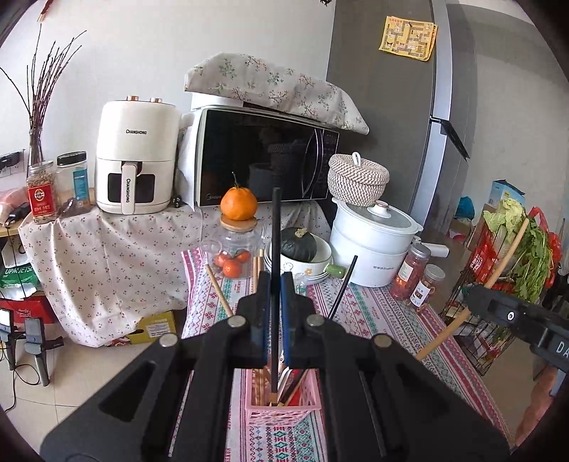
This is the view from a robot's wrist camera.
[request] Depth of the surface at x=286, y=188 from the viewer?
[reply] roughly 65.8 centimeters
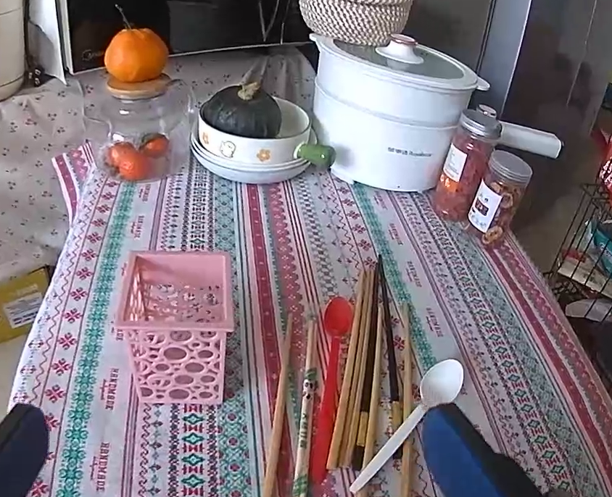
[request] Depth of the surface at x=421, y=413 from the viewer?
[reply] roughly 33.8 centimeters
